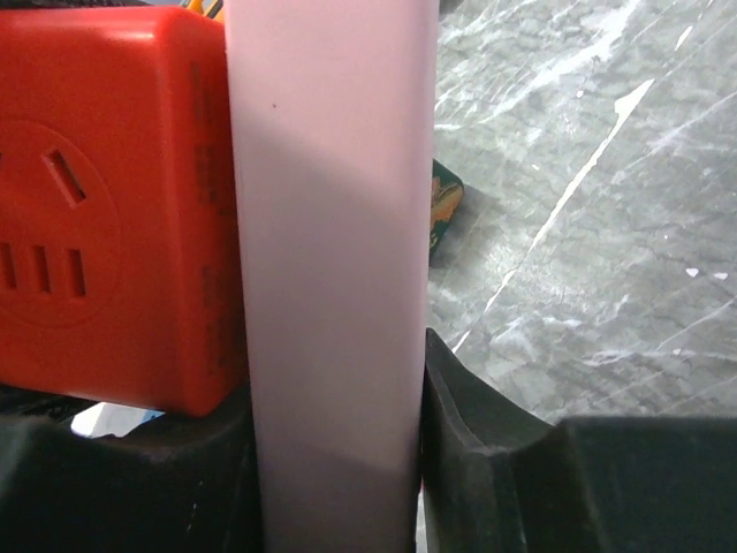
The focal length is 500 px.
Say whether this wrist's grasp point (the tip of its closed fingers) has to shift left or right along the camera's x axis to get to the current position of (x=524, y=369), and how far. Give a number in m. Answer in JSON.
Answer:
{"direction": "right", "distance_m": 0.079}

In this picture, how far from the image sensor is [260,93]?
66 millimetres

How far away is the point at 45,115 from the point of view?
2.68 inches

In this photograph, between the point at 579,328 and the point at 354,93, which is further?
the point at 579,328

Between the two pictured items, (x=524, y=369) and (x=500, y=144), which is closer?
(x=524, y=369)

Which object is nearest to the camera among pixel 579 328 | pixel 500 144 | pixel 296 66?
pixel 296 66

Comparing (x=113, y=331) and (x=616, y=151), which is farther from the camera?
(x=616, y=151)

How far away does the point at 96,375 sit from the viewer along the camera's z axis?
7.9 centimetres

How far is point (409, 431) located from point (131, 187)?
0.184ft

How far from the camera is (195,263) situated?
0.072m

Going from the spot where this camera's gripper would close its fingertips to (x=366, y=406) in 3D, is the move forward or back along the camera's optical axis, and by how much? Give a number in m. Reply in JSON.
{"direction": "back", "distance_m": 0.069}

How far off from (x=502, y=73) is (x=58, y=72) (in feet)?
0.898

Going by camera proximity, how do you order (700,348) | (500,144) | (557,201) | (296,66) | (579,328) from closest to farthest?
(296,66), (700,348), (579,328), (557,201), (500,144)

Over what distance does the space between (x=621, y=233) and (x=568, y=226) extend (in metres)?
0.026

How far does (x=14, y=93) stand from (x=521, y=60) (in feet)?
0.911

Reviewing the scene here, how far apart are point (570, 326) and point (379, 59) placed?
207 mm

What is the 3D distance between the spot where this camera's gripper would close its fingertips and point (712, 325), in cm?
15.6

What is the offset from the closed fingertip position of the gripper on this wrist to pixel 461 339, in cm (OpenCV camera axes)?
(5.2, 1.6, 12.4)

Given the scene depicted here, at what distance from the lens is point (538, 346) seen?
24.7 cm

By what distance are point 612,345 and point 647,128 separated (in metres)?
0.107

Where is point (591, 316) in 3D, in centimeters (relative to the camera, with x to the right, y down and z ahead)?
(10.7, 1.9, 23.5)

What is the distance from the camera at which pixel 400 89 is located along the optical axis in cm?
6.5

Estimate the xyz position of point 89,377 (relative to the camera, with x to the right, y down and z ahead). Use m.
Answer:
(-0.044, 0.016, 0.079)

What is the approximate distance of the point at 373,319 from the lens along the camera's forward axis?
0.246 feet

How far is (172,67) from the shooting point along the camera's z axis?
0.064 meters

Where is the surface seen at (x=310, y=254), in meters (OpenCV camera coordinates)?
(-0.008, -0.003, 0.072)

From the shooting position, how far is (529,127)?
27.6cm
